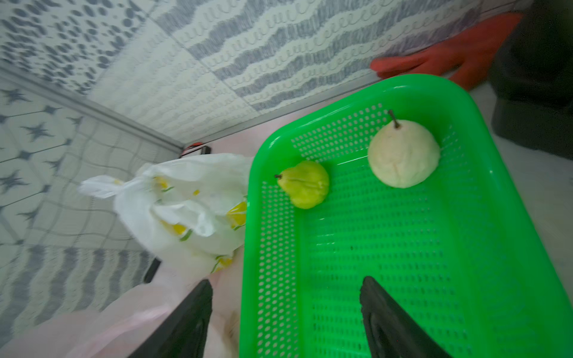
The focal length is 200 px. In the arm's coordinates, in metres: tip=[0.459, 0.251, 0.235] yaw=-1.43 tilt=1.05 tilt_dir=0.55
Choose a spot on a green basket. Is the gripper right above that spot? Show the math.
Green basket: at (444, 239)
Going straight down, the gripper lands at: (379, 285)
Offset right in the image ≈ 0.079 m
Offset up in the image ≈ 0.045 m
Image right, in the arm's axes = (cos(yaw), sin(yaw)) = (cos(-1.43), sin(-1.43)) = (0.140, -0.990)
Image up, in the arm's axes = (-sin(yaw), cos(yaw)) = (0.990, 0.140)
Move = offset right * image right + offset up * image up = 0.079 * (0.140, -0.990) + 0.045 * (0.990, 0.140) = (0.056, -0.072) m
Target = tip + move = (0.459, 0.251) + (0.056, -0.072) = (0.515, 0.179) m
Length of the move = sqrt(0.056^2 + (-0.072)^2) = 0.091 m
Lined up (within 0.02 m)? 0.091 >= 0.02, so no
